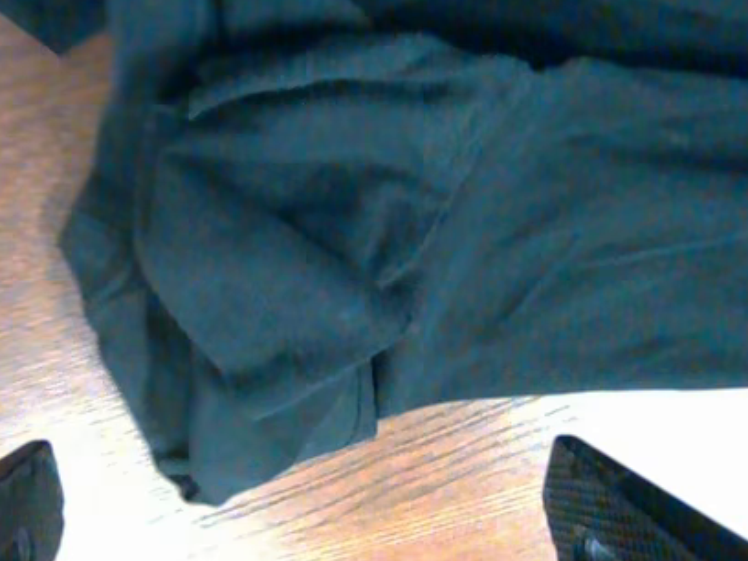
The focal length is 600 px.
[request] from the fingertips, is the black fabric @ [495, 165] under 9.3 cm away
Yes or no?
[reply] No.
